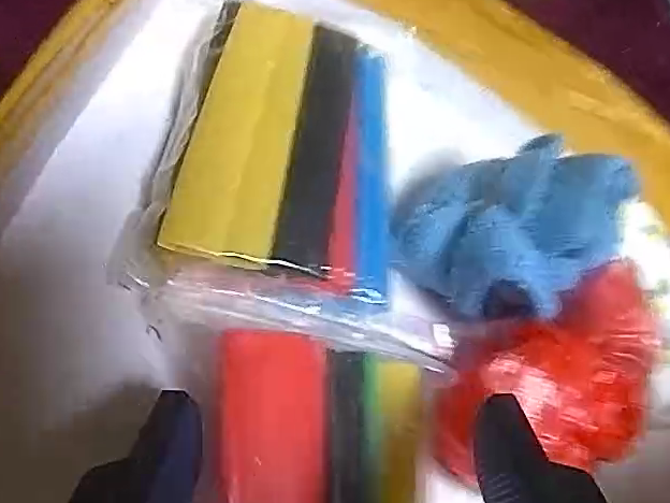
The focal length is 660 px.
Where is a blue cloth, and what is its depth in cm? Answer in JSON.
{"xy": [498, 233], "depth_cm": 14.6}
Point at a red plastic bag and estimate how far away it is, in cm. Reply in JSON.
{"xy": [576, 374], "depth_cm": 14.1}
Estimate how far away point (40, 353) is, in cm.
11.8
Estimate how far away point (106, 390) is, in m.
0.12
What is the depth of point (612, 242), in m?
0.15
